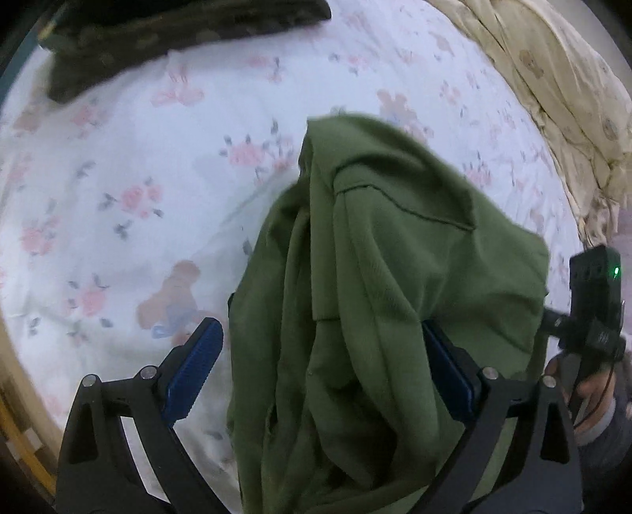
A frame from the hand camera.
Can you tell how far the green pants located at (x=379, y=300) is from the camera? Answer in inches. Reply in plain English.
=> Looking through the camera, the green pants located at (x=379, y=300) is about 3in away.
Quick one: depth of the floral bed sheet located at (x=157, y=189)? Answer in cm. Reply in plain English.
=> Measured from the camera, the floral bed sheet located at (x=157, y=189) is 13cm away.
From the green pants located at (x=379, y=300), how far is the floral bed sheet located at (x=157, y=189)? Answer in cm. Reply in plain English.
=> A string stretched from the green pants located at (x=379, y=300) to the floral bed sheet located at (x=157, y=189) would measure 15cm.
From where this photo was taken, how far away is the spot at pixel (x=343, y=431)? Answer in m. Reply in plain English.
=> From the lens, the spot at pixel (x=343, y=431) is about 0.08m away.
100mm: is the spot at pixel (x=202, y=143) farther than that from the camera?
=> yes
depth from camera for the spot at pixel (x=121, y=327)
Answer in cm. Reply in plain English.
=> From the viewpoint of this photo, the spot at pixel (x=121, y=327) is 11cm away.
